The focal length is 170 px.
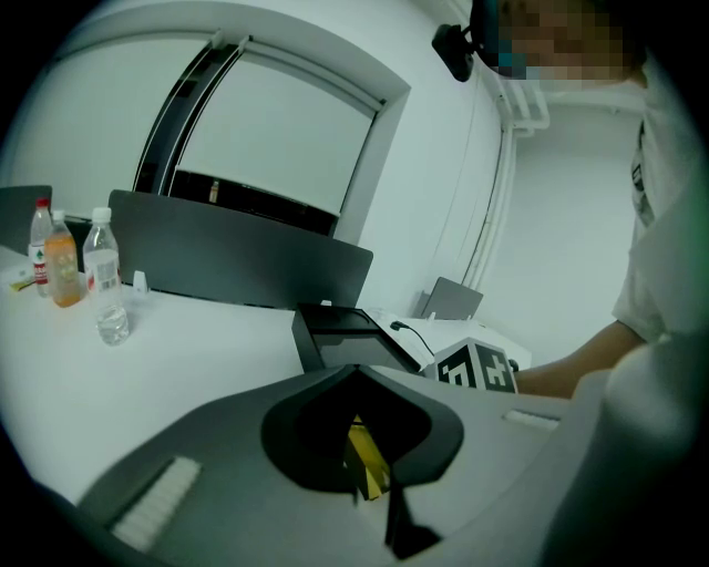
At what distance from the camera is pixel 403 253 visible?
0.74 meters

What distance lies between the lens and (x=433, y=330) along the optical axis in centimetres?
74.1

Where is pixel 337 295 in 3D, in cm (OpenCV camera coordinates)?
(-5.9, 4.1, 54.4)

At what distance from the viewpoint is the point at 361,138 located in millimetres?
637

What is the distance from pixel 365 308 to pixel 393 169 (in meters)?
0.58

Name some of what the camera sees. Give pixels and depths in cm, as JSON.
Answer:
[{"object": "box", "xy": [339, 331], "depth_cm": 35.8}]

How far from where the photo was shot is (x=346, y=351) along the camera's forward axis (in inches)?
12.17

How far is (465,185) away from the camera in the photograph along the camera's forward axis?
2.753 ft

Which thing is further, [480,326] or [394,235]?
[480,326]

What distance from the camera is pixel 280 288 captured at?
0.45m

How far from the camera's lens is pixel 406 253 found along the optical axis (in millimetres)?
744

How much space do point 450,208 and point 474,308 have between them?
2.772ft

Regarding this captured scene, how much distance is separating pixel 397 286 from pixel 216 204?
841mm

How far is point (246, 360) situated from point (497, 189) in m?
1.82

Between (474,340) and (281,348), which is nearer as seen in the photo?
(474,340)

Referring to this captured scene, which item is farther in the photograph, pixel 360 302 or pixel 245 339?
pixel 360 302

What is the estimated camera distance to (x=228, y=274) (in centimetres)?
37.3

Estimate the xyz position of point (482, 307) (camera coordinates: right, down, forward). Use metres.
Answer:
(1.166, 0.227, 1.309)
